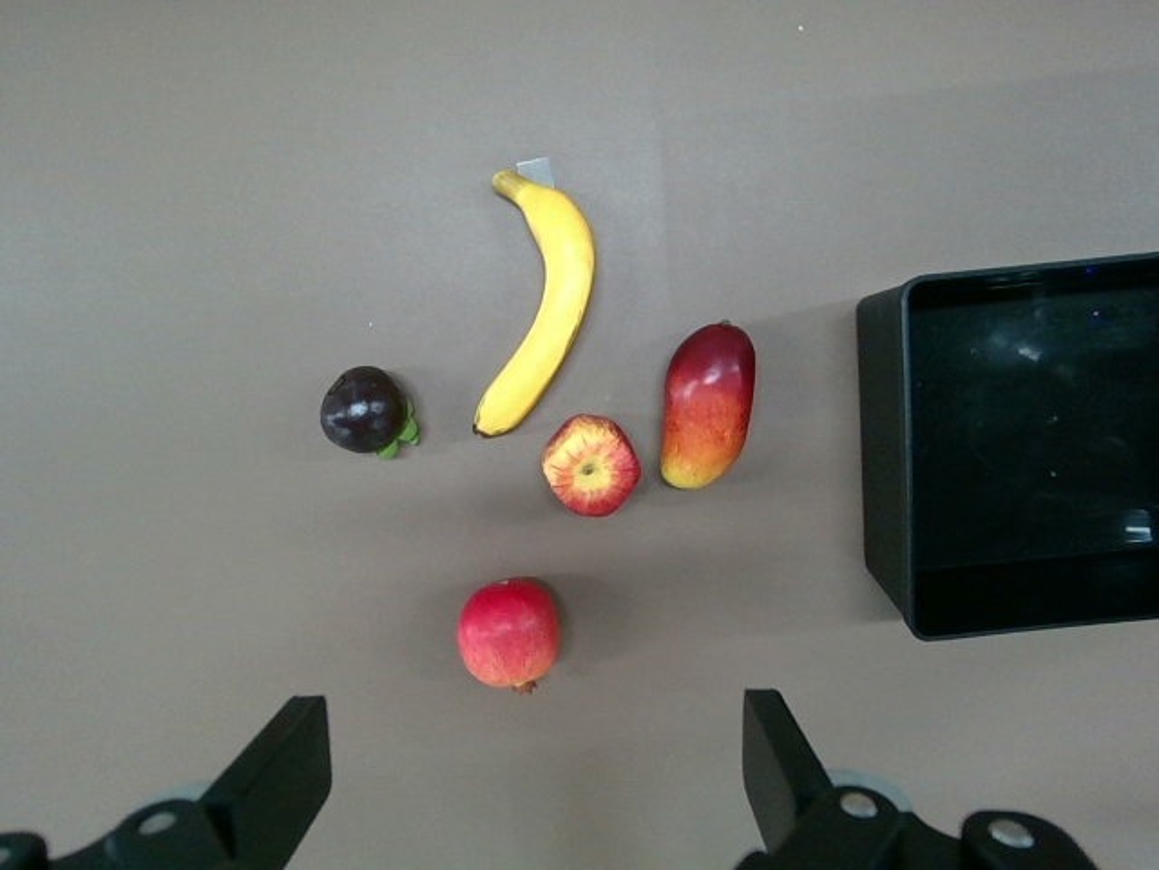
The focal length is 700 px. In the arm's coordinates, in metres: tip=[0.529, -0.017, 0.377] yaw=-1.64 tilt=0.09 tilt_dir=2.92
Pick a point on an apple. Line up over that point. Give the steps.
Apple: pixel (589, 457)
Where the gripper would land: (576, 451)
Error right in the image ≈ 0.008 m
Error up in the image ≈ -0.004 m
Image right, in the arm's axes = (cos(yaw), sin(yaw)) = (cos(-1.64), sin(-1.64)) = (-0.069, -0.998)
Image up, in the arm's axes = (-sin(yaw), cos(yaw)) = (0.998, -0.069)
Move = error right * image right + error up * image up = 0.008 * (-0.069, -0.998) + (-0.004) * (0.998, -0.069) = (-0.005, -0.008) m
Target = tip + move = (0.529, -0.017) + (-0.005, -0.008) = (0.524, -0.025) m
Length of the move = sqrt((-0.005)^2 + (-0.008)^2) = 0.009 m
Already lined up (within 0.02 m)? 0.009 < 0.02, so yes
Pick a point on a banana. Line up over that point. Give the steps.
Banana: pixel (556, 225)
Where the gripper would land: (576, 451)
Error right in the image ≈ -0.012 m
Error up in the image ≈ 0.154 m
Image right, in the arm's axes = (cos(yaw), sin(yaw)) = (cos(-1.64), sin(-1.64)) = (-0.069, -0.998)
Image up, in the arm's axes = (-sin(yaw), cos(yaw)) = (0.998, -0.069)
Move = error right * image right + error up * image up = -0.012 * (-0.069, -0.998) + 0.154 * (0.998, -0.069) = (0.155, 0.001) m
Target = tip + move = (0.529, -0.017) + (0.155, 0.001) = (0.684, -0.016) m
Length of the move = sqrt(0.155^2 + 0.001^2) = 0.155 m
Already lined up (within 0.02 m)? 0.155 >= 0.02, so no
